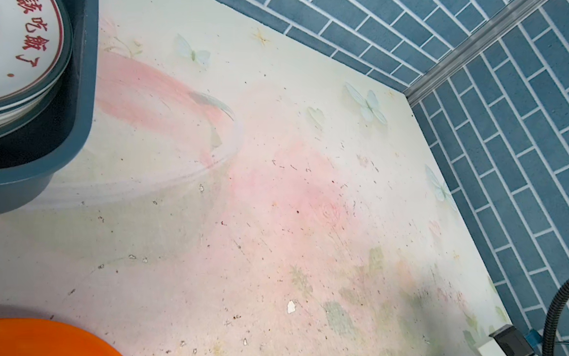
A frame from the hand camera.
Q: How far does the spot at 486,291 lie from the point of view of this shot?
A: 59.8 centimetres.
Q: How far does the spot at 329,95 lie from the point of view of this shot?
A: 56.4 centimetres.
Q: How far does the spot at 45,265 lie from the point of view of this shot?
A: 21.3 centimetres.
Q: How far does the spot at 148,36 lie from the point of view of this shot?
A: 36.7 centimetres.
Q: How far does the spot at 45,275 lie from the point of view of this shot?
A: 21.0 centimetres.
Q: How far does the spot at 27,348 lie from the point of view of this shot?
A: 17.7 centimetres.
